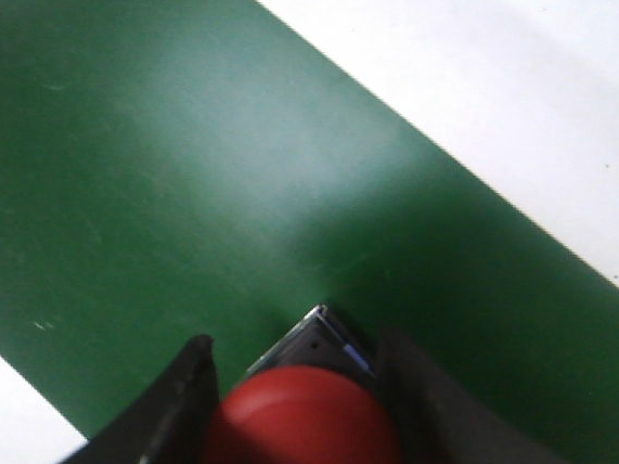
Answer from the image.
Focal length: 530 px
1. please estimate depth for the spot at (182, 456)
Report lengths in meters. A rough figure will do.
0.07m
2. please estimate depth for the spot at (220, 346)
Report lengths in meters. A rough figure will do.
0.17m
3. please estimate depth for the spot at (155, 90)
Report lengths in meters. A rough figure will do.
0.18m
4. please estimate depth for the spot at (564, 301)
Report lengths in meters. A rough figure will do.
0.16m
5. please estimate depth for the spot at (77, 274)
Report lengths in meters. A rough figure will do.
0.18m
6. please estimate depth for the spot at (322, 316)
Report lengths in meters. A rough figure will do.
0.17m
